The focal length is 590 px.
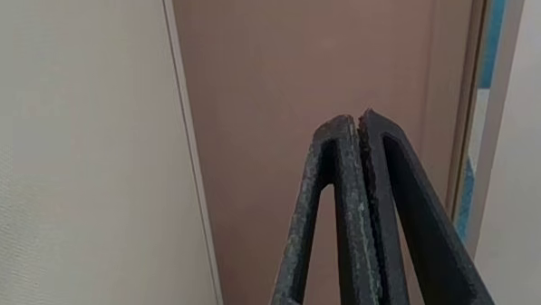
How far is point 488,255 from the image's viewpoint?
0.640 meters

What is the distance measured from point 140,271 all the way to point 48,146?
17.0 centimetres

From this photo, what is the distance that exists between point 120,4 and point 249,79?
9.41 inches

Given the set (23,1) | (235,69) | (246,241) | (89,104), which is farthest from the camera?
(246,241)

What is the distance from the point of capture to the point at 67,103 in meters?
0.349

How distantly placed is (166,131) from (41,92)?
0.224 meters

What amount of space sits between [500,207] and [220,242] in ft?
1.213

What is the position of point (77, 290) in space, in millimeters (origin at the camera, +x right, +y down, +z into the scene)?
(-115, 83, 360)

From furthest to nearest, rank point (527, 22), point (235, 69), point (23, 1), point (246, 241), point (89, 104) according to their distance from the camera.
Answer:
point (246, 241)
point (235, 69)
point (527, 22)
point (89, 104)
point (23, 1)

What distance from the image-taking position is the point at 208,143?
70.7 centimetres

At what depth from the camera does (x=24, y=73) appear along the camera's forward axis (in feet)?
0.997

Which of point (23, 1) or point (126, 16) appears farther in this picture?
point (126, 16)

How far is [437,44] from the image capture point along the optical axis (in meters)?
0.603

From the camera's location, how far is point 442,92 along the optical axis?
63.6 cm

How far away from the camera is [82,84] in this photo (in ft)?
1.215

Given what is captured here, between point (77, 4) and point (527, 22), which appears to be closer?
point (77, 4)

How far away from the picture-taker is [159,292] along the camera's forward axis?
1.659ft

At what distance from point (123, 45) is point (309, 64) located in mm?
248

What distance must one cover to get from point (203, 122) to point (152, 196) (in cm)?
20.8

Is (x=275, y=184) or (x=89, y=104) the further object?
(x=275, y=184)

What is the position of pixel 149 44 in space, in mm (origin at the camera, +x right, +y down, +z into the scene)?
(-98, -89, 498)

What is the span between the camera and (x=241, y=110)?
675 mm

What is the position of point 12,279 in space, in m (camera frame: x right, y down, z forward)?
(-0.123, 0.061, 0.289)
